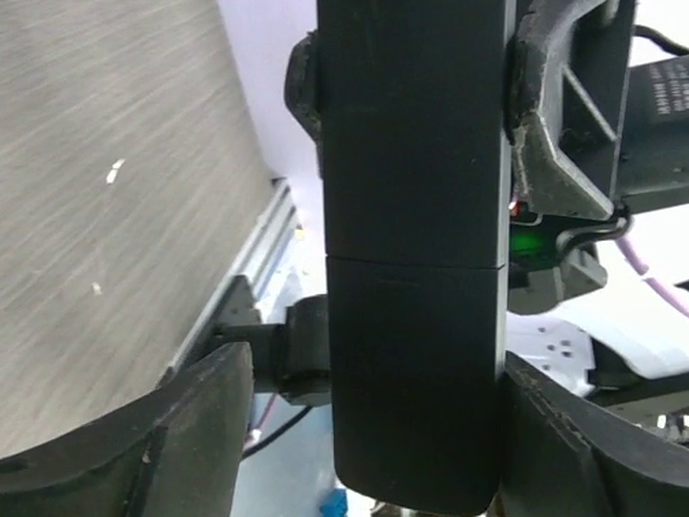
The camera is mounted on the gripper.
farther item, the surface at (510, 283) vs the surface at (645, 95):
The surface at (510, 283)
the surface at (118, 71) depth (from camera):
456 mm
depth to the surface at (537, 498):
98 mm
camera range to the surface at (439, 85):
106 mm
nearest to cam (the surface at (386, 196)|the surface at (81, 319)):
The surface at (386, 196)
